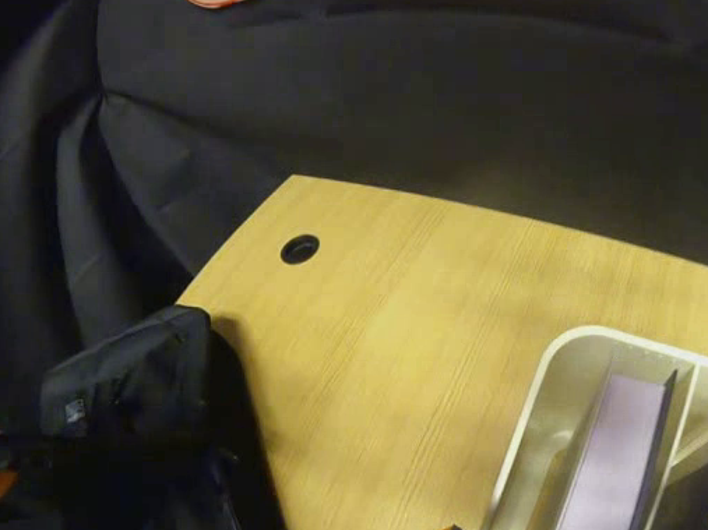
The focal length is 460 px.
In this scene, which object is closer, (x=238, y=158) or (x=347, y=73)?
(x=347, y=73)

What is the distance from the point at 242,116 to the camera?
634 mm

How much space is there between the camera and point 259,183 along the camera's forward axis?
836 mm

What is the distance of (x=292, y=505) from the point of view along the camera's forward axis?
370 mm

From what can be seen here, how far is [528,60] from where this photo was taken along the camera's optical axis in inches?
12.37

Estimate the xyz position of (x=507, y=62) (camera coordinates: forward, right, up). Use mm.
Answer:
(328, 104, 197)

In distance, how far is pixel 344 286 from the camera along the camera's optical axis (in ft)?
1.777

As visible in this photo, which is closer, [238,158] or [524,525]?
[524,525]

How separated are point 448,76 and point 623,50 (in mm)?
163

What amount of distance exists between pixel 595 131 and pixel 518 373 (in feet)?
0.867

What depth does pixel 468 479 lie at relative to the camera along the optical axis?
1.069 ft

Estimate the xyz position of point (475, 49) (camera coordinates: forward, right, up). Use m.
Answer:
(0.335, 0.077, 0.210)

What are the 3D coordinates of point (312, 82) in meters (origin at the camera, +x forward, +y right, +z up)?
(0.492, -0.073, 0.236)

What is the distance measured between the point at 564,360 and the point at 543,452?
5.78 inches

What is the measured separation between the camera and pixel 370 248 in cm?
57.5

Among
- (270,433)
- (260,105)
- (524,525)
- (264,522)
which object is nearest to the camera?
(524,525)

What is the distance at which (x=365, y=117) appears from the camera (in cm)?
50.8

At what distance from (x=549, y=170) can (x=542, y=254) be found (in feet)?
0.378

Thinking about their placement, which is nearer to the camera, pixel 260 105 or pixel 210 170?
pixel 260 105

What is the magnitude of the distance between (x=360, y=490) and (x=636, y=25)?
47.2 cm

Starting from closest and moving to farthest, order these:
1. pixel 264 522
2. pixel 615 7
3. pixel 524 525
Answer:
1. pixel 615 7
2. pixel 524 525
3. pixel 264 522

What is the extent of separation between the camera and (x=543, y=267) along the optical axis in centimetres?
46.4

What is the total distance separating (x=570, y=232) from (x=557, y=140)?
0.543 feet
